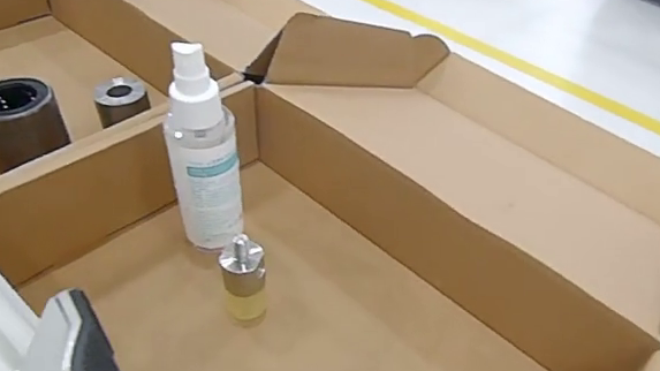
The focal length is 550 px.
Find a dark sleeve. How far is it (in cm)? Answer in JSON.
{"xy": [17, 125], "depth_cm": 34.5}
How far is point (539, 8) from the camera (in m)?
2.432
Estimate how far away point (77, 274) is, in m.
0.349
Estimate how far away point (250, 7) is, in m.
0.669
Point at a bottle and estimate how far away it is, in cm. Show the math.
Location: (202, 154)
Edges: (167, 150), (236, 142)
Size in the image = sqrt((236 - 167)^2 + (150 - 142)^2) = 69 px
True size: about 3.9 cm
Distance = focal length * true size / size in the image = 550 * 3.9 / 69 = 31.1 cm
